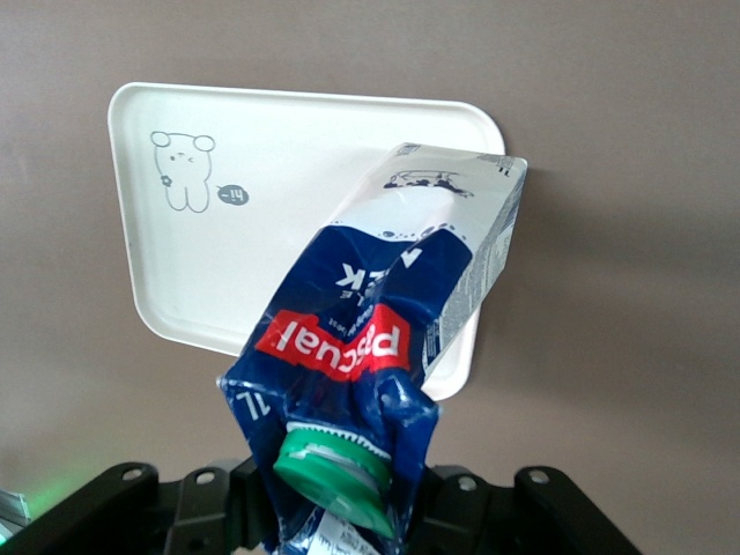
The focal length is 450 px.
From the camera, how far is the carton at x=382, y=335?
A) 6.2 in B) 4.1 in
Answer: B) 4.1 in
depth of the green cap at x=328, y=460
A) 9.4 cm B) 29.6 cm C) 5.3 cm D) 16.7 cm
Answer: A) 9.4 cm
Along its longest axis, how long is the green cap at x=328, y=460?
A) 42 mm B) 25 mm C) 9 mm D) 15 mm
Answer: B) 25 mm
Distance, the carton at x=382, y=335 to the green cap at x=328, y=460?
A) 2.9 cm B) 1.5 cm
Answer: A) 2.9 cm
